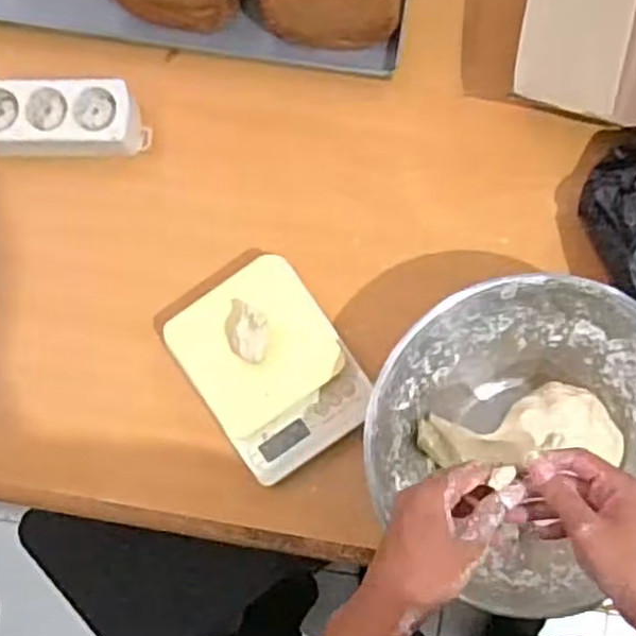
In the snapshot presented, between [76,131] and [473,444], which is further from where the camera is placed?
[76,131]

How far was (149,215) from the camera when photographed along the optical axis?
763 mm

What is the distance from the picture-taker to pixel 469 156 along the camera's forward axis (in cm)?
73.4

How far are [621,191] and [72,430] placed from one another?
534 mm

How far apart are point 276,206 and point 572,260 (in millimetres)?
274

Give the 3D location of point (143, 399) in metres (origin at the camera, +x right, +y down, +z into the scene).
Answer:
(-0.164, 0.082, 0.742)

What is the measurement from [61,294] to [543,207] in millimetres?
453

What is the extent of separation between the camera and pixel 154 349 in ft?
2.460

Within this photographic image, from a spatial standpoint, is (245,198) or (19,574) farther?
(19,574)

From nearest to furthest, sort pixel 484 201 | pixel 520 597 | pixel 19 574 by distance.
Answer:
pixel 520 597, pixel 484 201, pixel 19 574

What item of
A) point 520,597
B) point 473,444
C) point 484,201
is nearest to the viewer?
point 520,597

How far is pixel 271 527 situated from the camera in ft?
2.288

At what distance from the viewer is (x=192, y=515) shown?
714mm

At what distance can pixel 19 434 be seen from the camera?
2.428 feet

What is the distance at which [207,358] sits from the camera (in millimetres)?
703

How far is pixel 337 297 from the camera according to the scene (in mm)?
726

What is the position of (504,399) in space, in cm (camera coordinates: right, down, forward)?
(17.0, 7.6, 69.1)

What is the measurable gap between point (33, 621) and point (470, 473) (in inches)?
48.78

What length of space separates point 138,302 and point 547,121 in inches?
16.14

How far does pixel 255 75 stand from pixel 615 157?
331mm

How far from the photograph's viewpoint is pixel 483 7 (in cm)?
77.0

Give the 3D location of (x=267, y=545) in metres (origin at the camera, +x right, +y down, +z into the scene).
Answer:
(-0.048, 0.213, 0.698)
